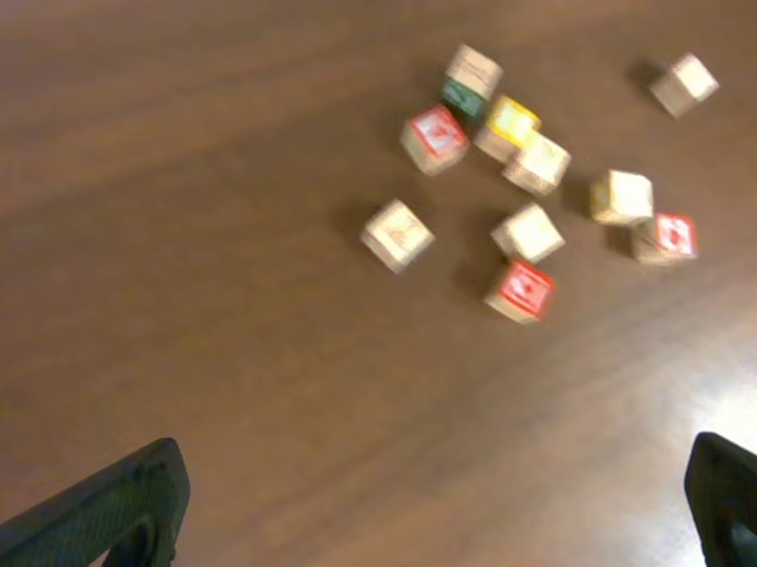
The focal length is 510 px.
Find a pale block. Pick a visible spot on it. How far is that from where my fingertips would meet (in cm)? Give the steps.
Where the fingertips would meet: pixel (434, 465), depth ≈ 9.5 cm
Pale block: pixel (622, 191), depth ≈ 38.0 cm
Ahead = object depth - fingertip depth = 38.0 - 9.5 = 28.5 cm
Right of the fingertips ≈ 13.6 cm
Down from the fingertips ≈ -10.3 cm
Distance = √(ahead² + right² + down²) = √(28.5² + 13.6² + (-10.3)²) = 33.2 cm
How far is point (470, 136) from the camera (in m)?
0.394
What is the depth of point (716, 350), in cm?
40.8
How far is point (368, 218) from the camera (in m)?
0.362
